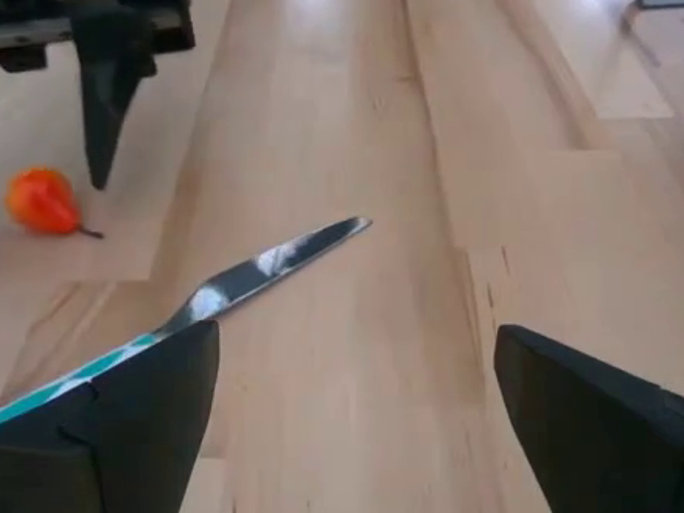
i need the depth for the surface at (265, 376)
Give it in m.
approx. 0.194 m
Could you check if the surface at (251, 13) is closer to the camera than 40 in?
yep
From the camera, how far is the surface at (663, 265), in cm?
approx. 22.3 cm
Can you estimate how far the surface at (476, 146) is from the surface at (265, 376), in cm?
approx. 16.8 cm
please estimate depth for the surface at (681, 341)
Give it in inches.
approx. 7.8 in
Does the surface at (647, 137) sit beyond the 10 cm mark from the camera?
yep
